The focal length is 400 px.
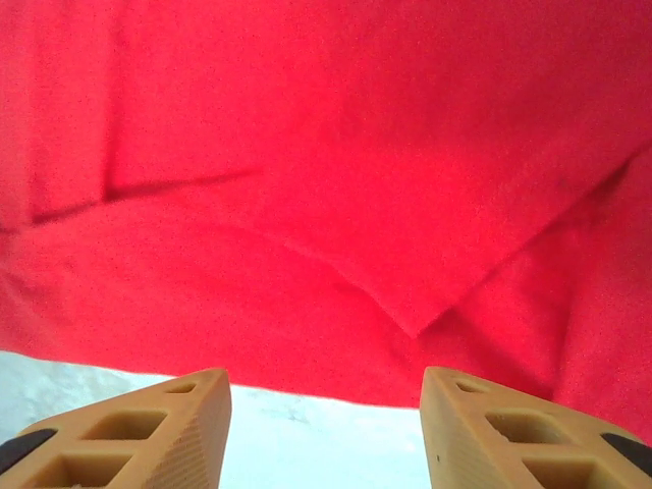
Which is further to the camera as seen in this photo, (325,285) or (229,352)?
(229,352)

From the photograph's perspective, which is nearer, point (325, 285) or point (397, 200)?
point (397, 200)

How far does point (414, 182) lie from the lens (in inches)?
6.48

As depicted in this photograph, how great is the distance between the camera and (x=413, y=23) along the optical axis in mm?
154

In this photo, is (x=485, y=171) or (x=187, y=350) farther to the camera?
(x=187, y=350)

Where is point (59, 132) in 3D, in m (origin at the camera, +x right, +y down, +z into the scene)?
(-0.198, -0.082, 0.298)

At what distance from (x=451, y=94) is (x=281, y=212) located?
95mm

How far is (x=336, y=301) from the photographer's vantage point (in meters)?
0.194

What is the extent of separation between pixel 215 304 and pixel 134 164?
106 millimetres

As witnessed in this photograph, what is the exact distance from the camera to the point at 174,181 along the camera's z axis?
241 mm

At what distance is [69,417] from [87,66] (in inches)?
10.68

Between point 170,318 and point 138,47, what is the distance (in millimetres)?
169

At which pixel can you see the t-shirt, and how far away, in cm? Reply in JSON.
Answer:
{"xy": [326, 183], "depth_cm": 18.5}

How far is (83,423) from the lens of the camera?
6.7cm

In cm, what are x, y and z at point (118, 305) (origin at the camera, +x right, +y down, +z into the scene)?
(-14.9, 4.6, 28.9)

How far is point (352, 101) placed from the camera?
0.567 feet

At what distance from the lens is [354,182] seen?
0.178 meters

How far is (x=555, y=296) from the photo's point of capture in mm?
145
